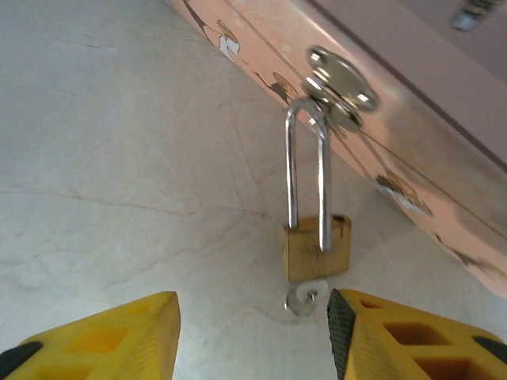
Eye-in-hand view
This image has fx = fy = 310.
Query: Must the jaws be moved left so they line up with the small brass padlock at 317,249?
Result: no
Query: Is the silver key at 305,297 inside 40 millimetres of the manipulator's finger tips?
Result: no
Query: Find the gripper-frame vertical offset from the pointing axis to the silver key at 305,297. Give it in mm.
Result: 40 millimetres down
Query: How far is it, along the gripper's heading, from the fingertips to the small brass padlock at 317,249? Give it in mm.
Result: around 40 millimetres
